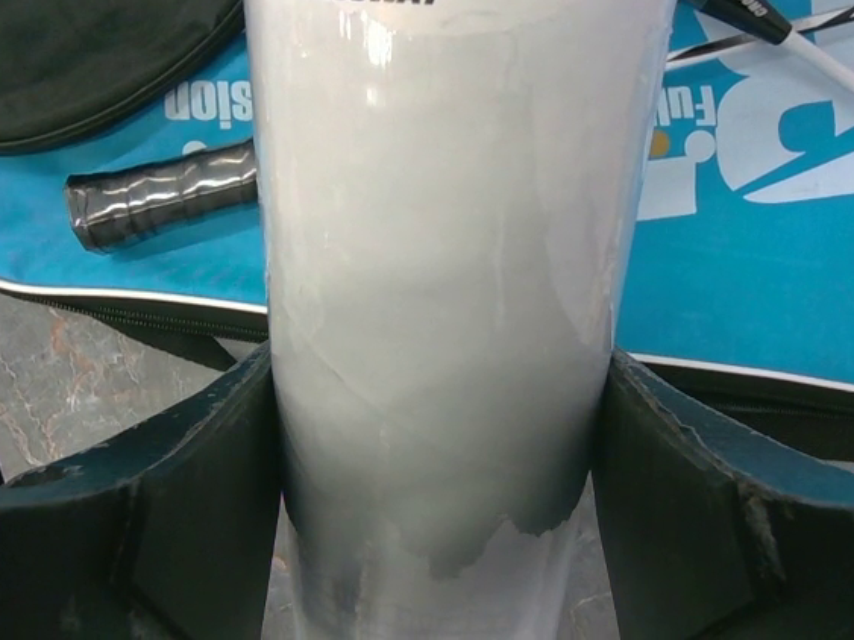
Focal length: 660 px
Question: Suppose a hand presses on the camera-view left side of the grey racket handle and shoves it sideways; will the grey racket handle go toward the gripper or away from the gripper?
(A) toward the gripper
(B) away from the gripper
Answer: (A) toward the gripper

Question: Should the camera swing left or right to bring the grey racket handle toward the centre of the view?
(A) left
(B) right
Answer: (A) left

Question: After a vertical flip (top swapped with bottom), which half of the image would the part of the black cover seen at (6, 25) be in, left or right?
(A) right
(B) left
Answer: (B) left

